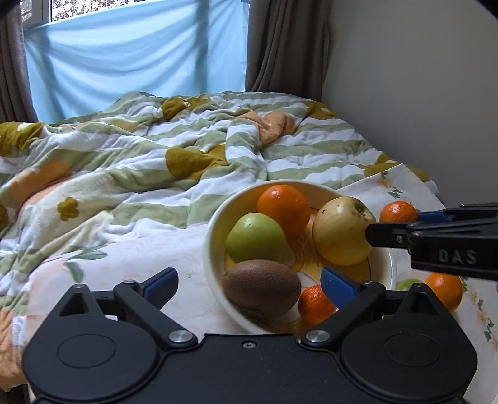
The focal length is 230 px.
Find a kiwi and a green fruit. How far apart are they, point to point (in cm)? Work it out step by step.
Kiwi: at (263, 288), depth: about 16.7 cm
Green fruit: at (256, 237), depth: about 19.9 cm
Gap across the image: about 3.5 cm
Depth gap = 19.9 - 16.7 = 3.2 cm
Distance = sqrt(gap across the image^2 + depth gap^2) = sqrt(3.5^2 + 3.2^2) = 4.7 cm
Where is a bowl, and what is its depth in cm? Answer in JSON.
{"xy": [379, 267], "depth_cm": 21.8}
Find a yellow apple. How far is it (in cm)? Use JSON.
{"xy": [341, 222], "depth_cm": 20.5}
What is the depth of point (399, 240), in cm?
11.9
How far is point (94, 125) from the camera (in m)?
0.619
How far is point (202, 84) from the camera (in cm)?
119.4
